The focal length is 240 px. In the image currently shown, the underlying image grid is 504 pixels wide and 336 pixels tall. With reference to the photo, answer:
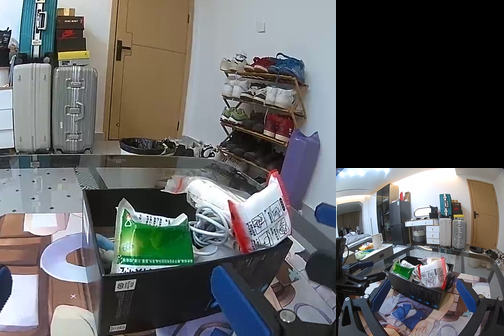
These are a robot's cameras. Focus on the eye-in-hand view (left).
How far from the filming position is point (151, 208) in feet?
0.829

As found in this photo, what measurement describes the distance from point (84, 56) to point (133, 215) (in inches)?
74.24

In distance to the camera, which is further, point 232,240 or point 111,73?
point 111,73

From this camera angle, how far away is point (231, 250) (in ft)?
0.670

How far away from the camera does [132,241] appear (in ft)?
0.507

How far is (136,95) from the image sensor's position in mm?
2402

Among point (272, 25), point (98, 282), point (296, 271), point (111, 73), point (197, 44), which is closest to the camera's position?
point (98, 282)

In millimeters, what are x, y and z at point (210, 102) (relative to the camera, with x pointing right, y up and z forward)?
(456, 669, 2367)

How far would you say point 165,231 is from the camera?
171 mm

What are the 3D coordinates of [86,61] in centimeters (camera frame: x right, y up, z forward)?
(-60.8, 87.7, 171.9)

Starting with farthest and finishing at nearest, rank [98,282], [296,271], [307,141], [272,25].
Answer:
[272,25], [307,141], [296,271], [98,282]

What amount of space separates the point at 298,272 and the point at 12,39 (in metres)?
2.135

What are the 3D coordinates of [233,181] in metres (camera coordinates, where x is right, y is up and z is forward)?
(0.165, -0.030, 0.584)

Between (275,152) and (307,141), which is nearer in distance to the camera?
(307,141)

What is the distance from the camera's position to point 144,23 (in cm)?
214.9

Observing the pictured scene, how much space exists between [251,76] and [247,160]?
2.023ft

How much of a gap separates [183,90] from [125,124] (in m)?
0.786

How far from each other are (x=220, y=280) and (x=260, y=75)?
1.681 meters

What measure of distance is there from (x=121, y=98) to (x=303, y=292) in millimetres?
2358

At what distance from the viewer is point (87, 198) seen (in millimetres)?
219

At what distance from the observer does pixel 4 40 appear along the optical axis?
1.293 meters

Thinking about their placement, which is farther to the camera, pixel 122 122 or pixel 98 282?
pixel 122 122

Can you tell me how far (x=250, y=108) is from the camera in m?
1.819
